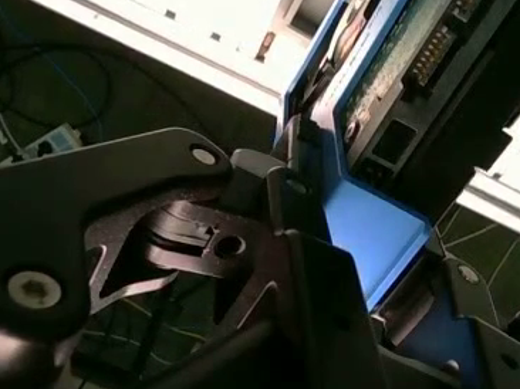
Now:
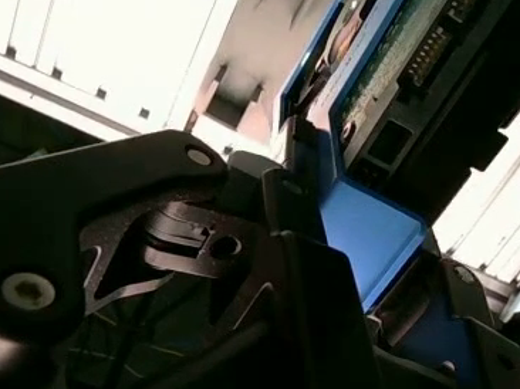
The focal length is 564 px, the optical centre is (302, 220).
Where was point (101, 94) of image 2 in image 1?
[170, 14]
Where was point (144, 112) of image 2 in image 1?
[215, 36]
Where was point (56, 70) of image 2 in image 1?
out of view
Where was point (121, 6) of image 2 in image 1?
out of view
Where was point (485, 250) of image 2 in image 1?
out of view
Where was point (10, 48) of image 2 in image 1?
out of view
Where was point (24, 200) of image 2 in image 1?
on the gripper
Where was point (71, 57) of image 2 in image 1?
out of view
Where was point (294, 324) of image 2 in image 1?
on the gripper
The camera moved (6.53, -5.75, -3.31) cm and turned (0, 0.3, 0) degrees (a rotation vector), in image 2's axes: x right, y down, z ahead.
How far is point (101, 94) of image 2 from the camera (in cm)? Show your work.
In image 1: (170, 14)
Lens distortion: small
With the camera's turn undone = (170, 14) rotated by (0, -0.3, 0) degrees = (167, 14)
Disparity in y = 14 - 94 = -80 px
Pixels from centre = 14 - 220 = -206 px
Depth = (focal length × move down - pixels from centre × move ahead) / disparity = (564 × (-5.75) - (-206) × (-3.31)) / (-80) = (-3243 - 681.86) / (-80) = -3924.86 / (-80) = 49.1 cm
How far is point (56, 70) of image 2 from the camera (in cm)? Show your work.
In image 1: out of view, so can't triangulate
Estimated depth ≈ 47.8 cm
